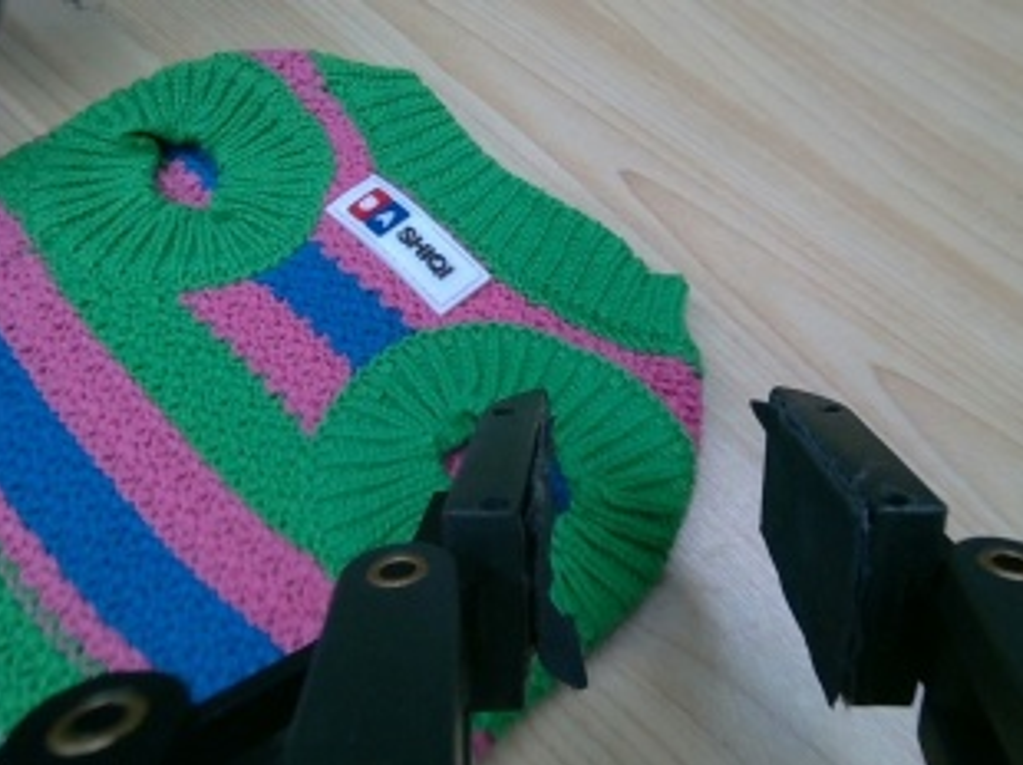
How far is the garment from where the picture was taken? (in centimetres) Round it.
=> 14
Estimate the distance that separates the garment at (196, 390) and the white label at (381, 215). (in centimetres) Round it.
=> 5
